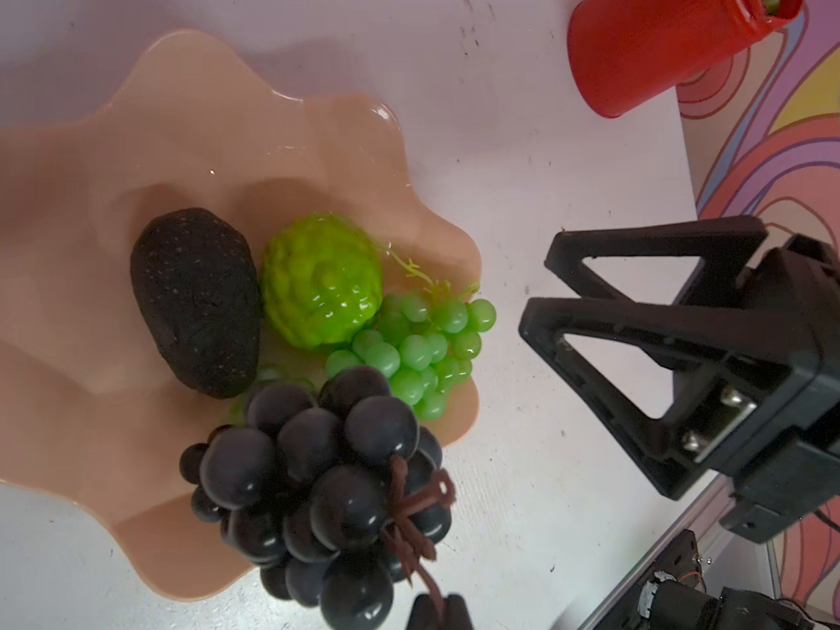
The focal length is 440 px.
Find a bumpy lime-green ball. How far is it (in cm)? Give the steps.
Position in the image: (321, 280)
Edges: (262, 290), (383, 272)
Apparent size = √((383 − 262)² + (290 − 272)²) = 122 px
True size ≈ 6.3 cm
Distance from the camera = focal length × true size ÷ apparent size = 440 × 6.3 ÷ 122 = 22.7 cm
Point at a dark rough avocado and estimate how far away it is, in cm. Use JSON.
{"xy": [199, 301], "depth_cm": 20.3}
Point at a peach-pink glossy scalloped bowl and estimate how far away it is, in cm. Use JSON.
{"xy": [29, 213], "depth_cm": 17.7}
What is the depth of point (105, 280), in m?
0.213
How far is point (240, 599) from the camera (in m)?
0.274
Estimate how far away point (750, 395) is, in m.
0.126
